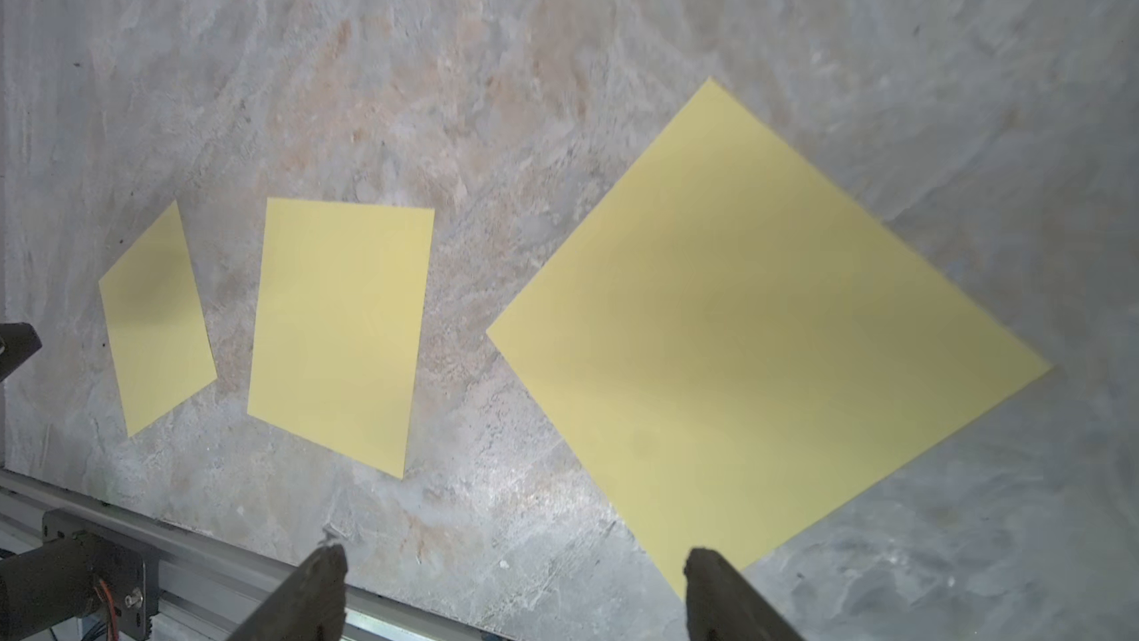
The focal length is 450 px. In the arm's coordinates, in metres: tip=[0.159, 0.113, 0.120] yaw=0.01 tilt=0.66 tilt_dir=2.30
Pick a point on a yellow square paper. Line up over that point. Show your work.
Yellow square paper: at (157, 336)
Going straight down, the gripper lands at: (635, 439)
Error right in the picture ≈ -0.388 m
Error up in the picture ≈ 0.035 m
Picture right, in the arm's axes = (cos(yaw), sin(yaw)) = (cos(0.01), sin(0.01)) = (1.000, 0.010)
Picture up, in the arm's axes = (-sin(yaw), cos(yaw)) = (-0.010, 1.000)
Move = error right × picture right + error up × picture up = -0.388 × (1.000, 0.010) + 0.035 × (-0.010, 1.000) = (-0.388, 0.031) m
New position = tip + move = (0.159, 0.113) + (-0.388, 0.031) = (-0.229, 0.144) m
Distance to move = √((-0.388)² + 0.031²) = 0.389 m
Lined up already (within 0.02 m)? 0.389 ≥ 0.02, so no
